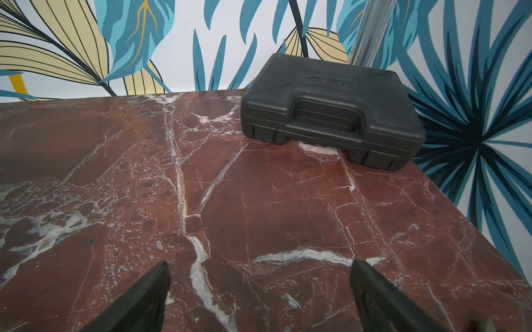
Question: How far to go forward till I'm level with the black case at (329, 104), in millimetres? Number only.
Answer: 197

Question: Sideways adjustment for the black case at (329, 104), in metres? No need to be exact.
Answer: 0.09 to the right

